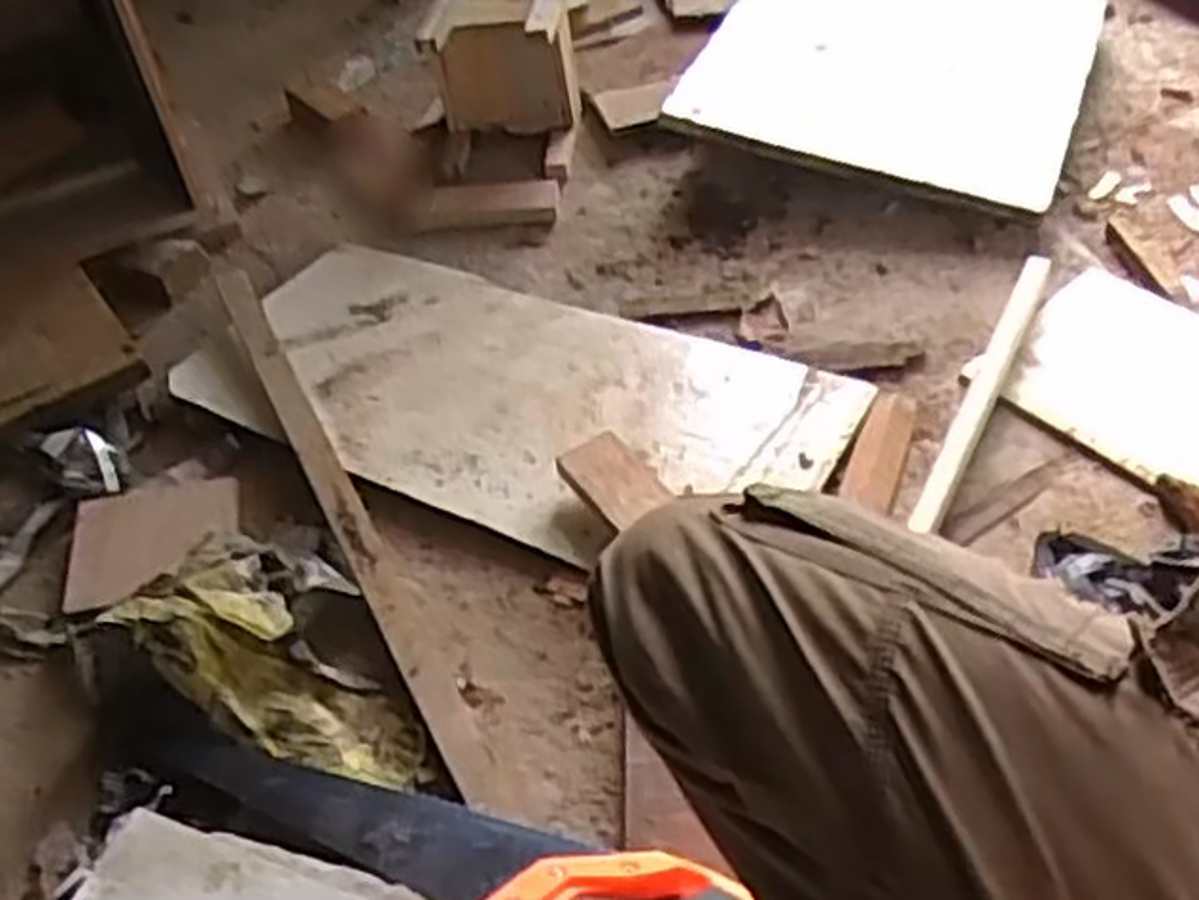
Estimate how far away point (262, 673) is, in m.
0.849
